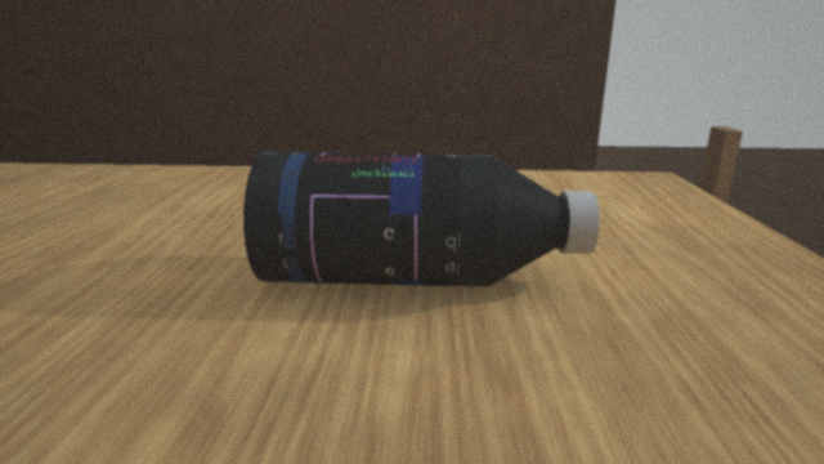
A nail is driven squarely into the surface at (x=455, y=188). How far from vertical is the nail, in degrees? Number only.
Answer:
46
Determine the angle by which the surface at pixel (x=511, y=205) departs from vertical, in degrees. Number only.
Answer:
28
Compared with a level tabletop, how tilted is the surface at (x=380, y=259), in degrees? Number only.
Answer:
74
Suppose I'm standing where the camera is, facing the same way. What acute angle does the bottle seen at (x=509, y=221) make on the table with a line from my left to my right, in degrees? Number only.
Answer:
3
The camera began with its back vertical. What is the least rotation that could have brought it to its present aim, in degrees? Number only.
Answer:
20
